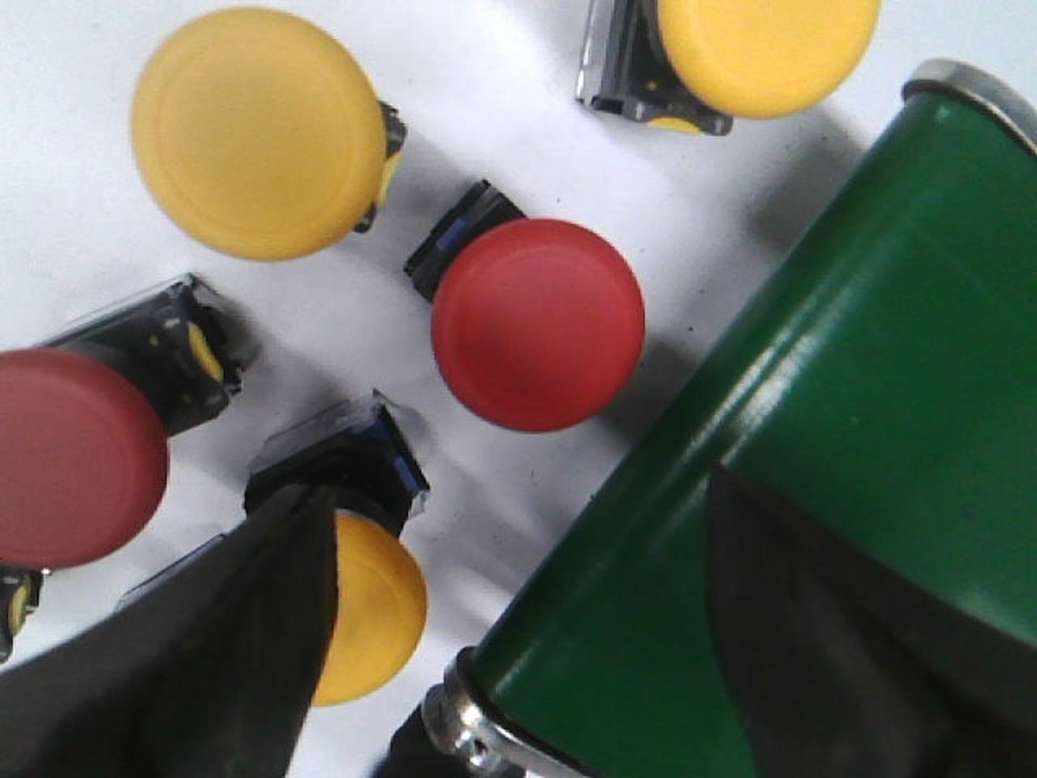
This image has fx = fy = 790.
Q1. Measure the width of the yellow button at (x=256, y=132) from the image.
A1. 3.8 cm.

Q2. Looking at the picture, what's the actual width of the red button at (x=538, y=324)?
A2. 3.8 cm.

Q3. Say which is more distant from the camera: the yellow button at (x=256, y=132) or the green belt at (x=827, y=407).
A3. The green belt.

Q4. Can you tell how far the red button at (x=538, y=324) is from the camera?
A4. 13.7 cm.

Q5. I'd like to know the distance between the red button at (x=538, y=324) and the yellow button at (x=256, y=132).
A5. 5.4 cm.

